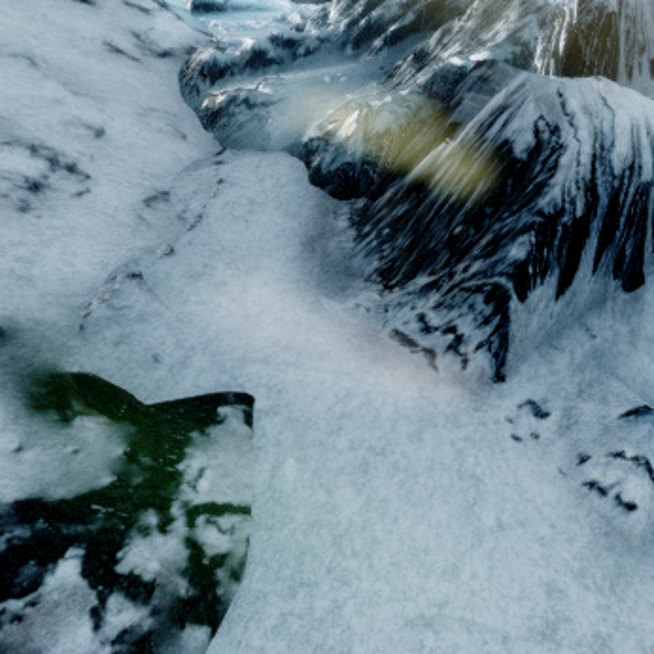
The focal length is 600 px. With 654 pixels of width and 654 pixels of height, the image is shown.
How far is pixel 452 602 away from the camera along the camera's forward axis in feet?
12.9

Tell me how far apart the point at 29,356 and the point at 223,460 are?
5.76 ft

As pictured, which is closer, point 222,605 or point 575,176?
point 222,605

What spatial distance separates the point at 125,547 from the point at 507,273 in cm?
334

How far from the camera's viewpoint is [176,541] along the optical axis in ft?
12.8

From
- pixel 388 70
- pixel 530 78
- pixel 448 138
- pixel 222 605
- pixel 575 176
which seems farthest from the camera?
pixel 388 70

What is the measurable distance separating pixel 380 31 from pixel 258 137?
2.75 metres

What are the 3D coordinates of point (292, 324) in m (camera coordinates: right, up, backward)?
(-0.30, 0.06, -5.62)

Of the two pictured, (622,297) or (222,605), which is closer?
(222,605)

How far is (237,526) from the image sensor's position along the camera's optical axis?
408 centimetres

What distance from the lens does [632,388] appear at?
5.00m

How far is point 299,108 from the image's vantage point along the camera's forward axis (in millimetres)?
8402

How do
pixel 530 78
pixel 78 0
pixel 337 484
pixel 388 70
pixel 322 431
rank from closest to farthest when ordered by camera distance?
1. pixel 337 484
2. pixel 322 431
3. pixel 530 78
4. pixel 388 70
5. pixel 78 0

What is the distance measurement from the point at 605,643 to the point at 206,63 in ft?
29.0

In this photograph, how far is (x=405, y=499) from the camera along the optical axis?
430 cm

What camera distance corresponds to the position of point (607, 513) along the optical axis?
433 cm

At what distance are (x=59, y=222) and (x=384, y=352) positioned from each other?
352cm

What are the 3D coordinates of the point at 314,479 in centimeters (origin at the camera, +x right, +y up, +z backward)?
(-7, -100, -437)

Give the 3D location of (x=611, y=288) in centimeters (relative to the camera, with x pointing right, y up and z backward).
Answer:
(265, 37, -545)

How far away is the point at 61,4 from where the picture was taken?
32.9 feet

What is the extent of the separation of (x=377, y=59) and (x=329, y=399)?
623 cm

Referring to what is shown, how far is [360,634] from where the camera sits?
3755mm

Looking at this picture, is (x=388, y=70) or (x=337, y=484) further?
(x=388, y=70)
